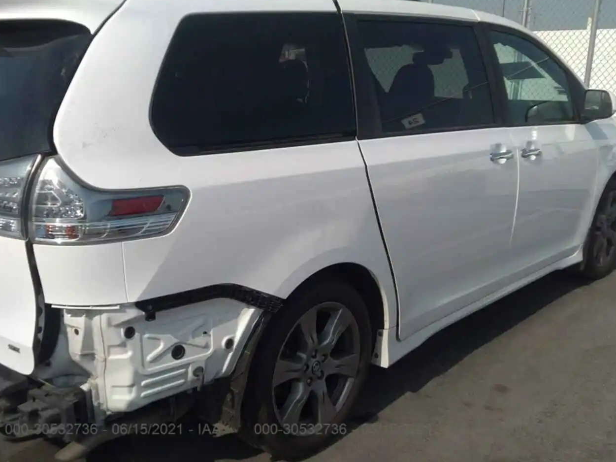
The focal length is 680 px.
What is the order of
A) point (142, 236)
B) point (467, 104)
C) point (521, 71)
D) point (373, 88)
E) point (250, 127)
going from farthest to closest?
point (521, 71)
point (467, 104)
point (373, 88)
point (250, 127)
point (142, 236)

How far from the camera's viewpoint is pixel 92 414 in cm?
224

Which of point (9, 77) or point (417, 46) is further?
point (417, 46)

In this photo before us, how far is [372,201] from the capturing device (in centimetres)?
296

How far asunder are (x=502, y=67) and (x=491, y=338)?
1.67 metres

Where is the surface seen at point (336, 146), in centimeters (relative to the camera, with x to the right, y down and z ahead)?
(12, -35, 288)

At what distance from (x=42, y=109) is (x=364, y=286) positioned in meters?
1.64

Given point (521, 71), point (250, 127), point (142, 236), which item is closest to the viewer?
point (142, 236)

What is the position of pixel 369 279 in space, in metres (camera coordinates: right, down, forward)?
(0.27, 0.22, 3.12)

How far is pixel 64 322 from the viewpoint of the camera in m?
2.15

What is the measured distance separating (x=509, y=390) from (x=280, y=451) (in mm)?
1486

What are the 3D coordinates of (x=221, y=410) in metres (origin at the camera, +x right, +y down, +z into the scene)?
(-0.34, 0.71, 2.65)

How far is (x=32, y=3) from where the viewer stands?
2.37m

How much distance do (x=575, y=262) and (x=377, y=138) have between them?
8.82ft

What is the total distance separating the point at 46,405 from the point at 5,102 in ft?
3.43

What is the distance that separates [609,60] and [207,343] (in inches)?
737

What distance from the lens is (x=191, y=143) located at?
2364mm

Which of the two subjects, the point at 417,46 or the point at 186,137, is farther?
the point at 417,46

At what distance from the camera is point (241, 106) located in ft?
8.42

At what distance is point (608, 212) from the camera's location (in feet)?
18.0

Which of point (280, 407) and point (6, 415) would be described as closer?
point (6, 415)

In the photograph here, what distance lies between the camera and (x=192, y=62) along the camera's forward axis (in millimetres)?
2438

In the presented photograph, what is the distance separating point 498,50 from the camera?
13.4 ft
